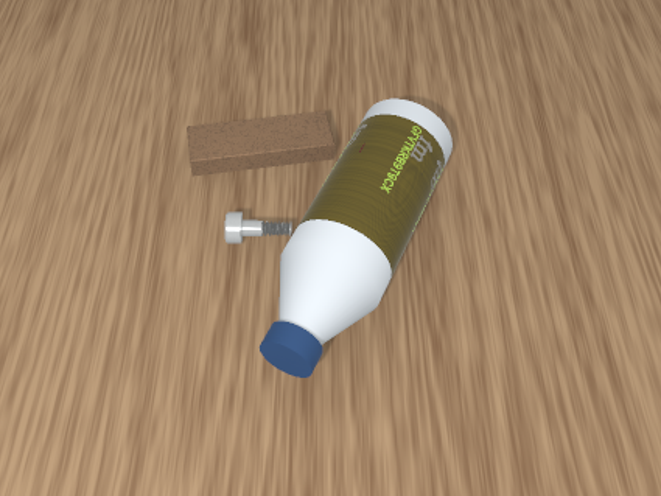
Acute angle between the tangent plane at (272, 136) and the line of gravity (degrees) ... 90
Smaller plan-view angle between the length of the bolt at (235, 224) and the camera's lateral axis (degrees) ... 1
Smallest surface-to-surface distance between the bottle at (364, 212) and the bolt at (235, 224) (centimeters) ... 1.3
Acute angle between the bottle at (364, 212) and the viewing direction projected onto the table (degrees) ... 21
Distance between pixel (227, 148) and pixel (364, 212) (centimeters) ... 12.5
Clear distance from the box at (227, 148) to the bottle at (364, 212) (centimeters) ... 1.5
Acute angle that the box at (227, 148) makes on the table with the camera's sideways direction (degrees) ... 11
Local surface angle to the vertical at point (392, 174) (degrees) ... 71
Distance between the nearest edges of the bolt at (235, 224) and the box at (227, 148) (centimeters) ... 4.2
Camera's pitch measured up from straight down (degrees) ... 34
